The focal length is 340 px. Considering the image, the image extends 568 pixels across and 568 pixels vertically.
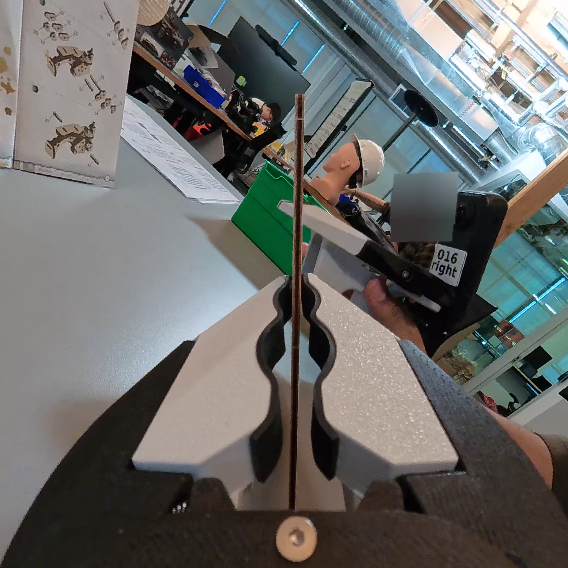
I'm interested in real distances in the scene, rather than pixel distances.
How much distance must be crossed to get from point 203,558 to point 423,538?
3.2 cm

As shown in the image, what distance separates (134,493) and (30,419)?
0.323ft

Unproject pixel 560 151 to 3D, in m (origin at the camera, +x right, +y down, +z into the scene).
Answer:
(2.768, -1.305, 3.339)

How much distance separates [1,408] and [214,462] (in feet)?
0.35

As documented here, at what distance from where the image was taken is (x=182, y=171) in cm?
54.9

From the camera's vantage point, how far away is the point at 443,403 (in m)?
0.07

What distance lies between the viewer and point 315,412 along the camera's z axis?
7.4cm

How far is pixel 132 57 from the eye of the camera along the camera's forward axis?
84.22 inches

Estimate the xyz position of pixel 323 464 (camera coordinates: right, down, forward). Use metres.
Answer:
(0.010, 0.043, 0.077)

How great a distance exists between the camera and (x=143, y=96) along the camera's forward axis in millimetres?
3009

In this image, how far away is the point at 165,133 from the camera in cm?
66.9

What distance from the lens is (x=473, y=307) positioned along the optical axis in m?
1.63

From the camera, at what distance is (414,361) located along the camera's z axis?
0.09 metres

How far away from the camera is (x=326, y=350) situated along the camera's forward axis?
0.316ft

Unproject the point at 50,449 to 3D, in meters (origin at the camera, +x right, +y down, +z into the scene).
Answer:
(-0.084, 0.061, 0.125)
